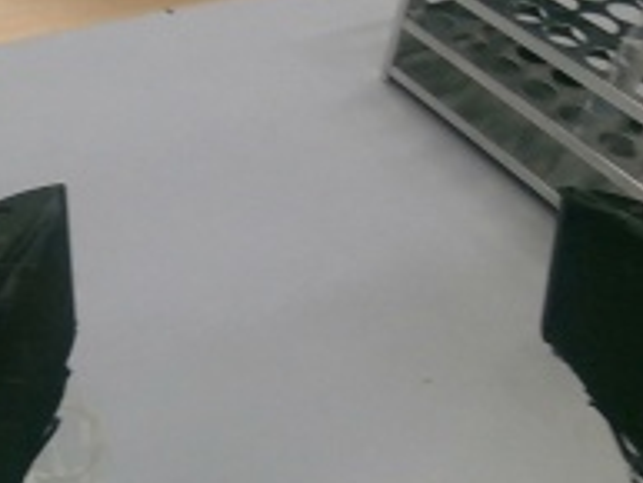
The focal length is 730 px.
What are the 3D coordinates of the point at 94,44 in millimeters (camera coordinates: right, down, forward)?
(-130, -112, 399)

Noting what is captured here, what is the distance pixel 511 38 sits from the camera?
37.7 centimetres

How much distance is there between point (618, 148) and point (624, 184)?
0.019 metres

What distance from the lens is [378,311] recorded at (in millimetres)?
300

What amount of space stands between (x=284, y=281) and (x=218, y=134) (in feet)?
0.327

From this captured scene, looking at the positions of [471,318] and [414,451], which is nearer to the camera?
[414,451]

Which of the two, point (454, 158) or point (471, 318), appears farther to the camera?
point (454, 158)

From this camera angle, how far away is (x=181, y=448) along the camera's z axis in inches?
9.50

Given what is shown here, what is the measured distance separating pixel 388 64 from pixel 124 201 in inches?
6.94

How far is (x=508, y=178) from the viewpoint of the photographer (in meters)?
0.377

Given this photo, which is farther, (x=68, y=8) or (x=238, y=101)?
(x=68, y=8)

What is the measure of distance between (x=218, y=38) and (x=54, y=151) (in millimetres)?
138

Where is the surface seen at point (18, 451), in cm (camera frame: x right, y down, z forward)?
(-3.3, 2.3, 7.6)

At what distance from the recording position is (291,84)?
15.85 inches

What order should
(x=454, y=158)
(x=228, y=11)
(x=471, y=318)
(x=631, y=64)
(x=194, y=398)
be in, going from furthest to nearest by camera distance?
(x=228, y=11) > (x=454, y=158) > (x=631, y=64) > (x=471, y=318) > (x=194, y=398)

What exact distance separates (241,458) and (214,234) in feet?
0.343

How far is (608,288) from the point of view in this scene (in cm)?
9.3

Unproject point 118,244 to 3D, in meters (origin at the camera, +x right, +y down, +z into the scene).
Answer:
(-0.086, 0.001, 0.299)

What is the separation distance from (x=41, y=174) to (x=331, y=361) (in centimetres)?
15.8

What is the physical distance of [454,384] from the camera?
0.283 meters

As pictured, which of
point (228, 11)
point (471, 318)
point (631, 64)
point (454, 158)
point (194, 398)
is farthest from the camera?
point (228, 11)

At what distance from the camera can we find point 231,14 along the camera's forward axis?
44.6cm

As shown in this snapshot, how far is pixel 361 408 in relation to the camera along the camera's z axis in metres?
0.267
